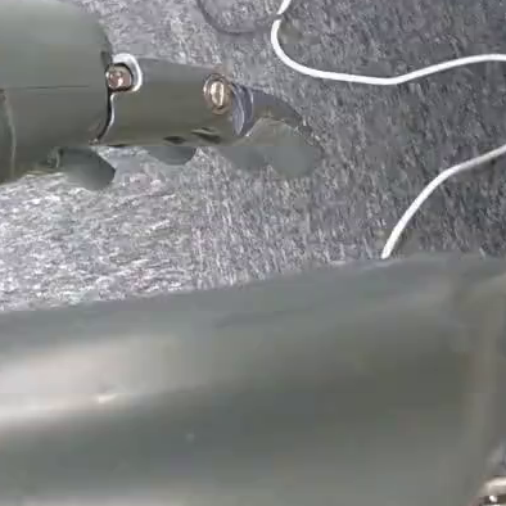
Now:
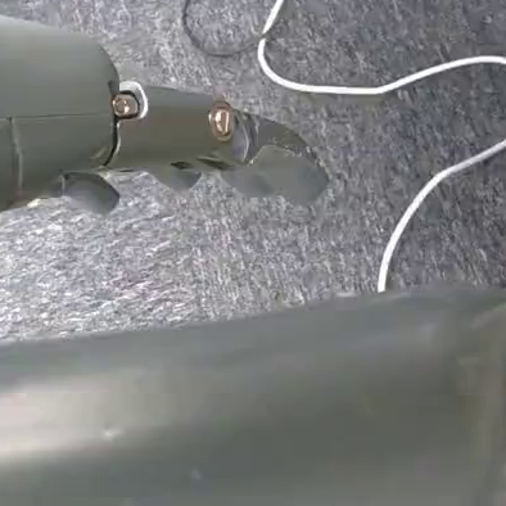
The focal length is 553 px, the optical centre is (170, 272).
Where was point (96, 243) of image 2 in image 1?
[94, 217]
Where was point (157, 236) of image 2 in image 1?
[156, 214]
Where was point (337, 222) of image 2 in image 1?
[339, 212]
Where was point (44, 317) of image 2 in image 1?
[36, 289]
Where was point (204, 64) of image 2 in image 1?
[216, 41]
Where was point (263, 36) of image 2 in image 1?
[278, 17]
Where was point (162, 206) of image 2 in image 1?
[163, 183]
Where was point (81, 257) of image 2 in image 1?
[78, 230]
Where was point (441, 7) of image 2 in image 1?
[460, 0]
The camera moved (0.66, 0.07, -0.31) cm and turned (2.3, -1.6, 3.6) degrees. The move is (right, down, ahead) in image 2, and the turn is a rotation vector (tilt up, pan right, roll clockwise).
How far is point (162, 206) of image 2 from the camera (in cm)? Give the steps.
Same point in image 1: (163, 183)
Lens distortion: small
Corrected for the turn = (163, 183) rotated by (-2.3, 1.6, -3.6) degrees = (174, 206)
Disparity in x = 174 - 162 = 12 px
Pixels from centre = 174 - 170 = 4 px
Depth = (focal length * move right - pixels from centre * move ahead) / disparity = (553 * 0.66 - 4 * (-0.31)) / 12 = (364.98 - (-1.24)) / 12 = 366.22 / 12 = 30.5 cm
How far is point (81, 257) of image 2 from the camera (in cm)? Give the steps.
Same point in image 1: (78, 230)
Lens distortion: small
Corrected for the turn = (78, 230) rotated by (-2.3, 1.6, -3.6) degrees = (92, 258)
Disparity in x = 92 - 81 = 11 px
Pixels from centre = 92 - 170 = -78 px
Depth = (focal length * move right - pixels from centre * move ahead) / disparity = (553 * 0.66 - (-78) * (-0.31)) / 11 = (364.98 - 24.18) / 11 = 340.8 / 11 = 31.0 cm
